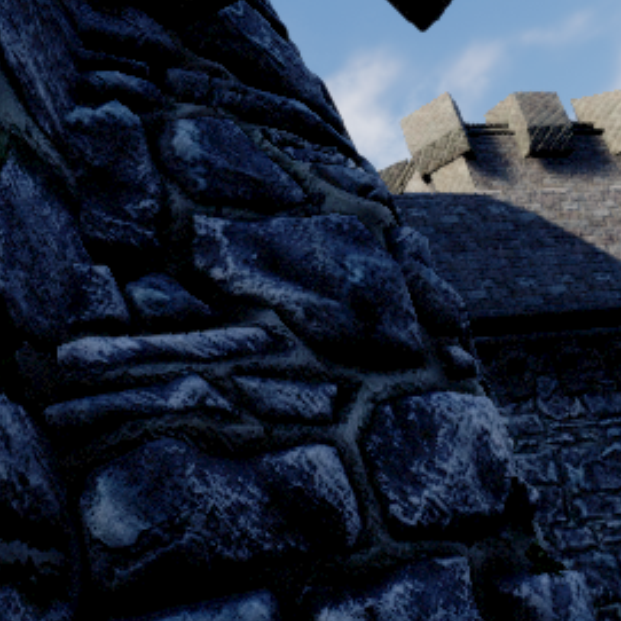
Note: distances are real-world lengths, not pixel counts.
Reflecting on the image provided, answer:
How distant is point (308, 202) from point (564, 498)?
10348 millimetres

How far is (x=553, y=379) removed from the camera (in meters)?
12.8

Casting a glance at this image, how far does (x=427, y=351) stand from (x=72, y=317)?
1155mm

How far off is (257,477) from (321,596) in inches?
12.5

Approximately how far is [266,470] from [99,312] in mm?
596

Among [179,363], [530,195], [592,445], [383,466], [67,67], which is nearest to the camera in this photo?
[179,363]

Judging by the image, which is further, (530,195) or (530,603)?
(530,195)

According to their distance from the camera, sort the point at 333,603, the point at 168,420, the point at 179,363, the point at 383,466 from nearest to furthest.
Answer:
the point at 168,420 → the point at 333,603 → the point at 179,363 → the point at 383,466

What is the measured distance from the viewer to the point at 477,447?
221 centimetres

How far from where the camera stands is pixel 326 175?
2750mm

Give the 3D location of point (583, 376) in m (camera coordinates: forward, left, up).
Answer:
(13.01, -4.42, -1.23)

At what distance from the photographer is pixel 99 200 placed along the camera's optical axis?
2242mm

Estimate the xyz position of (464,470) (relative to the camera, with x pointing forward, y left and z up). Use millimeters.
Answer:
(2093, -421, -460)

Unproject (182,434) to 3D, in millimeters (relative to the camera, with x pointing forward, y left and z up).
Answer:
(1508, 272, -263)

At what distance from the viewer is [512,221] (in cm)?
1382

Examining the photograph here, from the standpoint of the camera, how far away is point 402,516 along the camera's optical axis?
6.13 ft

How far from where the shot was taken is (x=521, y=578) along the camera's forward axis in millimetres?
2043

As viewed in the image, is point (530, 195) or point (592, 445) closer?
point (592, 445)

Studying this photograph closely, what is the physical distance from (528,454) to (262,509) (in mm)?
10961

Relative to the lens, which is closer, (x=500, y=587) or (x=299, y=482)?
(x=299, y=482)

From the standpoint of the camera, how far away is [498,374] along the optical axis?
12.5 m

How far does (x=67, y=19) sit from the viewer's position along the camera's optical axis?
2735 mm

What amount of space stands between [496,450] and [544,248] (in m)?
11.9
